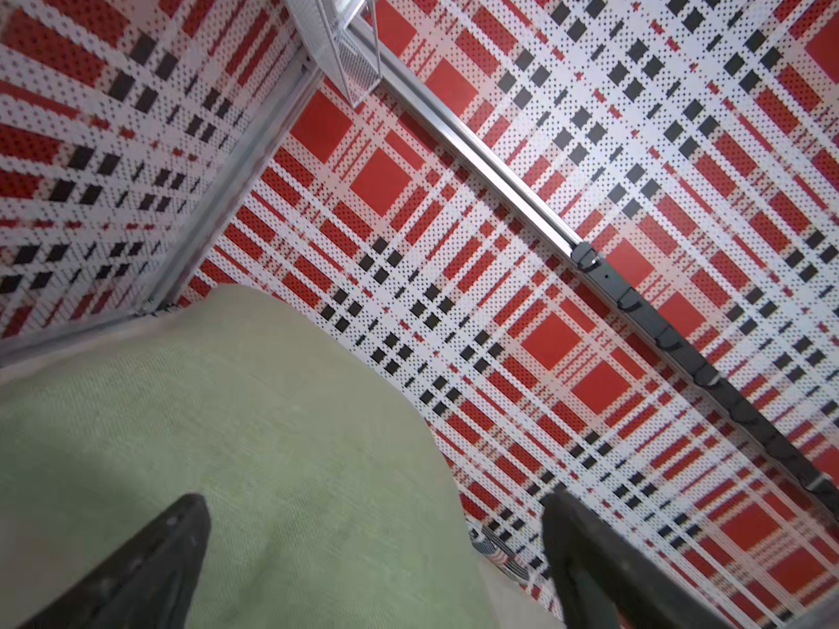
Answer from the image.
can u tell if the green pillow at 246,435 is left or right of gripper Left.
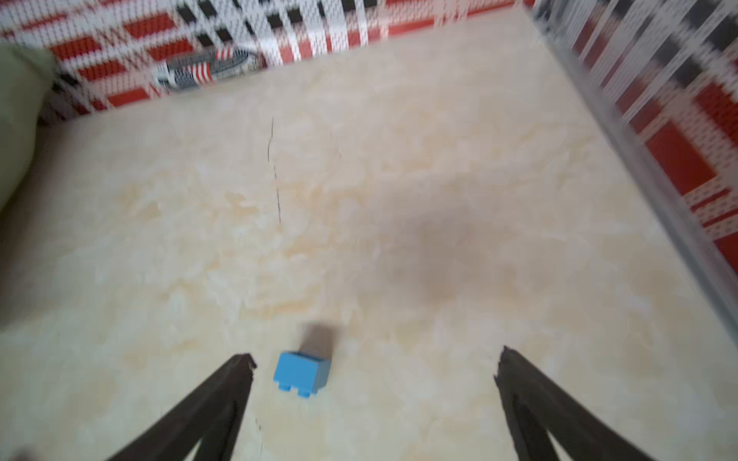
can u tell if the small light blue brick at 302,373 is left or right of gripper Left.
